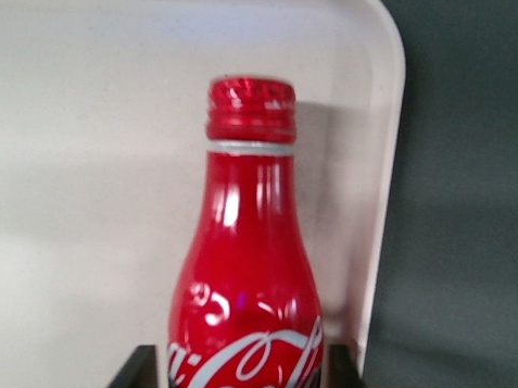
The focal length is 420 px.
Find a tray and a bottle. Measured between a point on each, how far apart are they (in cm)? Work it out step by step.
Tray: at (75, 121), depth ≈ 17.6 cm
Bottle: at (249, 317), depth ≈ 12.3 cm
Difference across the image ≈ 10.3 cm
Depth difference = 17.6 - 12.3 = 5.3 cm
Total distance = sqrt(difference across the image^2 + depth difference^2) = sqrt(10.3^2 + 5.3^2) = 11.6 cm
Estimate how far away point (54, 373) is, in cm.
19.2
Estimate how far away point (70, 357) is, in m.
0.190
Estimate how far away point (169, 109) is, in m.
0.170
